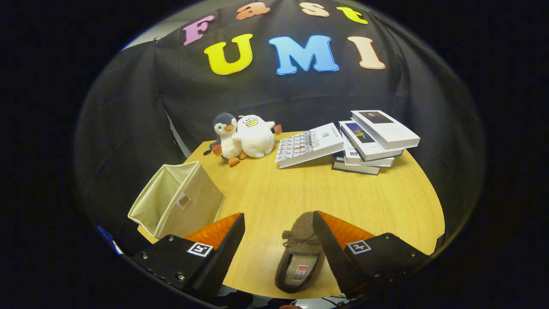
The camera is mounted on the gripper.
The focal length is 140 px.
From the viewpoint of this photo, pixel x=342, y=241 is 79mm away.
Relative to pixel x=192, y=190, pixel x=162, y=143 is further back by 499mm.
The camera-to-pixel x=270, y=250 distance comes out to 275mm.
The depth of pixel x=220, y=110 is 810mm.
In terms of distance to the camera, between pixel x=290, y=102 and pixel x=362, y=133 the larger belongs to pixel x=290, y=102.
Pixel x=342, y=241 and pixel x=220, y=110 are 954mm apart.
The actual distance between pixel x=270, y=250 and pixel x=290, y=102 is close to 798mm.
